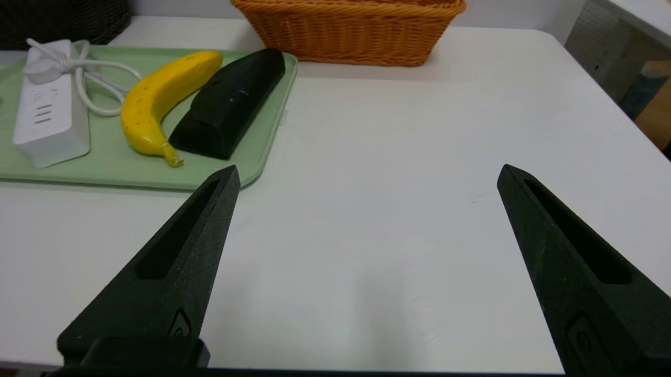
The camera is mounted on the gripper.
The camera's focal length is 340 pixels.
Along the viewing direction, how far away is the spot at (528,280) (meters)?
Depth: 0.245 meters.
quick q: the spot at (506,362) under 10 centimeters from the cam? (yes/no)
no
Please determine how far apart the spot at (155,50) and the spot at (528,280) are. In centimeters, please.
52.1 centimeters
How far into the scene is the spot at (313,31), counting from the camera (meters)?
Approximately 0.432 meters.
